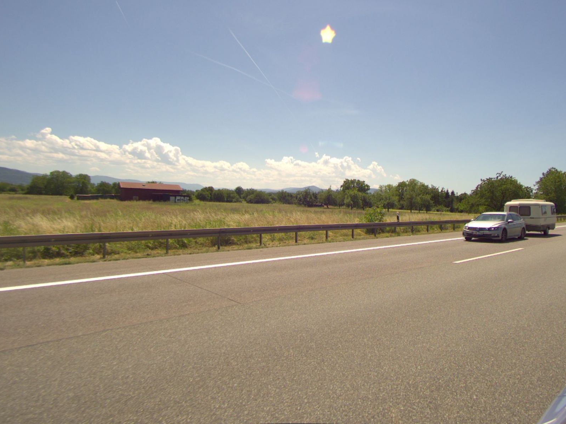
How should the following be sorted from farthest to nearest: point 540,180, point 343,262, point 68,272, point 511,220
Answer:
point 540,180
point 511,220
point 343,262
point 68,272

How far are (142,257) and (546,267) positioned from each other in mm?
11251

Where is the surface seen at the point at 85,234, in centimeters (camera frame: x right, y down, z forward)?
(-582, 63, 1067)

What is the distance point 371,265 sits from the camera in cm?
925

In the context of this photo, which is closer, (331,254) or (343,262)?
(343,262)

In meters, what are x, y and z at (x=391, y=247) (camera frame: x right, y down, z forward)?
(4.29, 1.33, 13.64)

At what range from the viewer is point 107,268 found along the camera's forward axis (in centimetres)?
908

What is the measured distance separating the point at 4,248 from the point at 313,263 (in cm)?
958

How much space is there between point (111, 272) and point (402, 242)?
1173cm

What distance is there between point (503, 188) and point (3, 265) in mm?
74985

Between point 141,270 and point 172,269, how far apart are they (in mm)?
770

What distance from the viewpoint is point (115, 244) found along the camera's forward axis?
13239mm

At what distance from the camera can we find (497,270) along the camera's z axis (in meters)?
8.33

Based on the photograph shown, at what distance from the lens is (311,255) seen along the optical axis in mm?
11110

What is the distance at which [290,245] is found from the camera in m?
14.5

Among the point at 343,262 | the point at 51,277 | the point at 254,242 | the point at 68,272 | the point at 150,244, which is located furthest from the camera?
the point at 254,242

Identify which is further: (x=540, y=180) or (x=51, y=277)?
(x=540, y=180)

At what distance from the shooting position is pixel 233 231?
1374cm

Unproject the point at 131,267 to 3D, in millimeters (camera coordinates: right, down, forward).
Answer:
(-3875, 1364, 9212)

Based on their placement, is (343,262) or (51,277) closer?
(51,277)

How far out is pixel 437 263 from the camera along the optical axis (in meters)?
9.45

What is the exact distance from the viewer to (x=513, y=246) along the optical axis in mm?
13516

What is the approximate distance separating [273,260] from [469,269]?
16.9 feet
